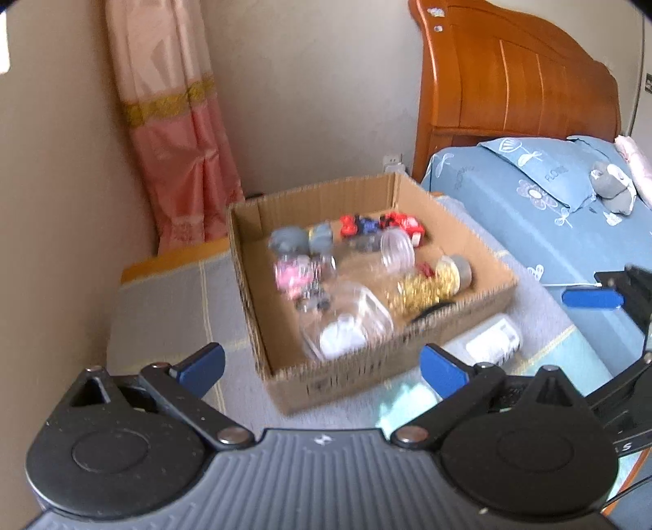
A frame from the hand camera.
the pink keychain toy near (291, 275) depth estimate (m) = 0.32
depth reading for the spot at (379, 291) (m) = 0.33
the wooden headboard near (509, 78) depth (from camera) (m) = 0.82
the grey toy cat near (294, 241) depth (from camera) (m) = 0.33
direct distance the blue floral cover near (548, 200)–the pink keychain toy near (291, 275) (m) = 0.85
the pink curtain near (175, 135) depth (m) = 0.56
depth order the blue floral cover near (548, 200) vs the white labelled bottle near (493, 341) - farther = blue floral cover
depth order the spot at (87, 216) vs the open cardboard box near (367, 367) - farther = spot at (87, 216)
